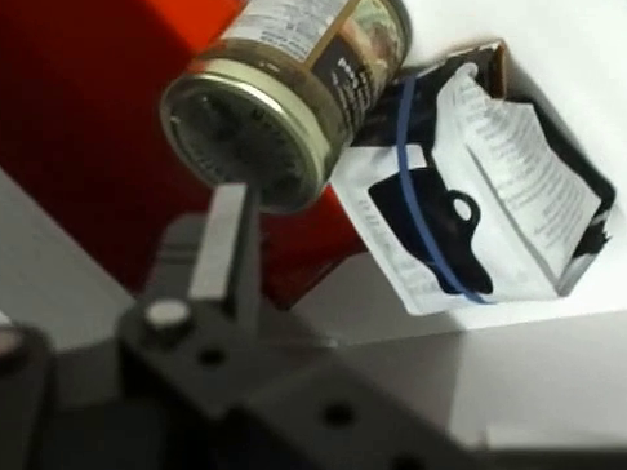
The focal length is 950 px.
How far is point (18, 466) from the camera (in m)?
0.089
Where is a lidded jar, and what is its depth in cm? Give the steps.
Pixel: (306, 45)
Edges: (223, 33), (362, 123)
Span in pixels = sqrt((362 - 223)^2 + (123 - 33)^2) = 166 px
Actual span: about 6.5 cm
Distance from the camera = focal length * actual span / span in pixels = 950 * 6.5 / 166 = 37.2 cm
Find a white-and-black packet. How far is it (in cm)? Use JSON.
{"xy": [479, 200], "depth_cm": 37.7}
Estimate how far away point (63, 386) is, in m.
0.108
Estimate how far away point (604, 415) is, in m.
0.442
